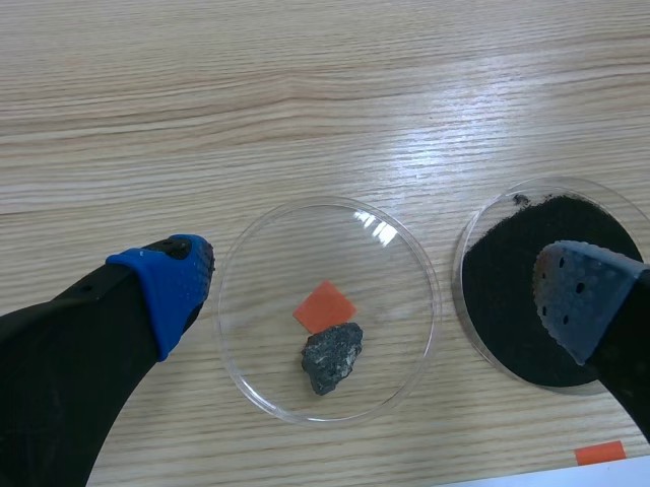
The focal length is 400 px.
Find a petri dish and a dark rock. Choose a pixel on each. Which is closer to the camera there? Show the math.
Petri dish: at (310, 242), depth ≈ 17.4 cm
Dark rock: at (330, 352), depth ≈ 15.1 cm
Comparison: 15.1 < 17.4
Closer to the camera: dark rock
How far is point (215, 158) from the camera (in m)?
0.180
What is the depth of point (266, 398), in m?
0.162
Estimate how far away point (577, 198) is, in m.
0.181
